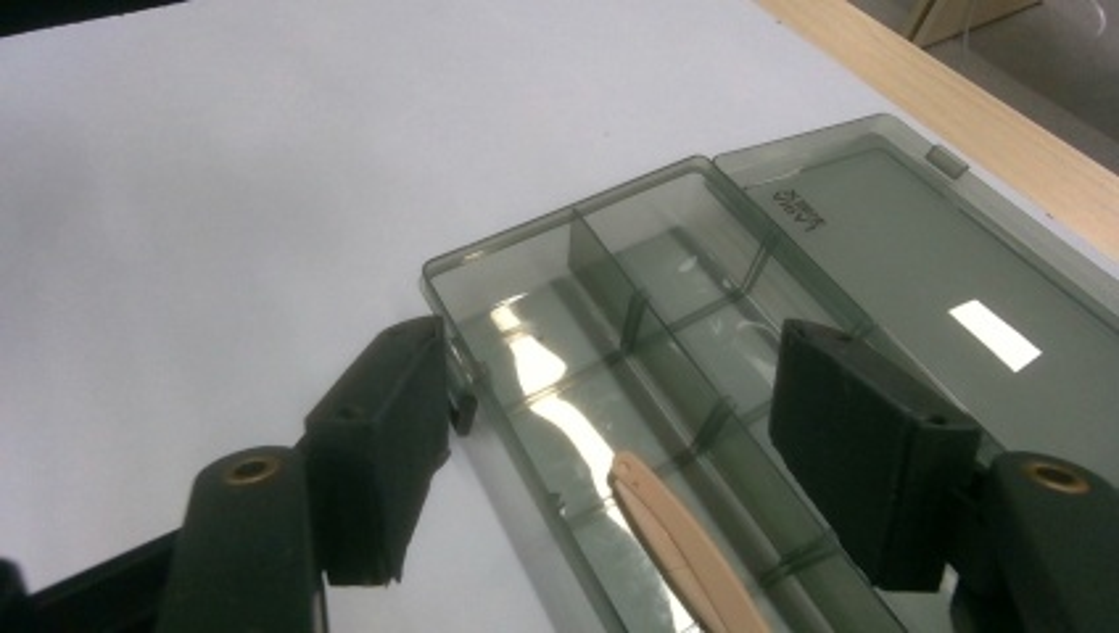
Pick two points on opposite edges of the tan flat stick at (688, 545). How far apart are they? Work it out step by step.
Real size ≈ 1.9 cm
Edge pixels: (659, 567), (706, 533)
Size in pixels = √((706 - 659)² + (567 - 533)²) = 58 px
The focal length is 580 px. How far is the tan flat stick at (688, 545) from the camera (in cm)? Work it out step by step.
Depth = focal length × real size / size in pixels = 580 × 1.9 / 58 = 19.0 cm
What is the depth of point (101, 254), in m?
0.258
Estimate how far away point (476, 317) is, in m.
0.243
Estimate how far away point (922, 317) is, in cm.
24.8
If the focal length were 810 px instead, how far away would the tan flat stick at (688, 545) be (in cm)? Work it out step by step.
Depth = focal length × real size / size in pixels = 810 × 1.9 / 58 = 26.5 cm
